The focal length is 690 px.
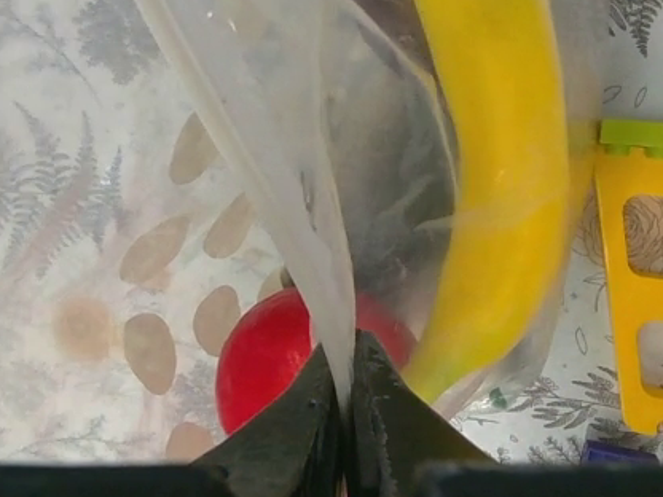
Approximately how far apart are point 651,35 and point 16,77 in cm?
31.5

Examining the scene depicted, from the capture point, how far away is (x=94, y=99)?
365mm

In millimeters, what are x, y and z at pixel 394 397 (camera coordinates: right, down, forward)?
(10, 22, 103)

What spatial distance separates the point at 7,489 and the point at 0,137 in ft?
1.283

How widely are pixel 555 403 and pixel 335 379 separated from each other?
241 millimetres

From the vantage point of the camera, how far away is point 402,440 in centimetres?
8.7

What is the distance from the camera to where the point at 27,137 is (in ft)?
1.237

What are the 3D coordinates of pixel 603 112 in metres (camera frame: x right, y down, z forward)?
(0.118, -0.059, 0.295)

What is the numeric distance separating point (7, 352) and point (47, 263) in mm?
65

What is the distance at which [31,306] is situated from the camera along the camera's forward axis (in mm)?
393

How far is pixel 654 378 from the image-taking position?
30.8cm

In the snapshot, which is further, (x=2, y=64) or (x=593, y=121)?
(x=2, y=64)

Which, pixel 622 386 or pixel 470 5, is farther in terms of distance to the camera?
pixel 622 386

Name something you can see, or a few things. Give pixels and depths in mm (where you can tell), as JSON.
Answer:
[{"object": "yellow banana", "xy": [485, 110]}, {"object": "red fruit", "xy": [265, 354], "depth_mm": 227}]

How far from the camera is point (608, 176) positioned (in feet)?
0.936

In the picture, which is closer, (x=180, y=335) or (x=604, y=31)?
(x=604, y=31)

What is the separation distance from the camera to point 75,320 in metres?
0.387

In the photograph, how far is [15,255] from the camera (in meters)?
0.390
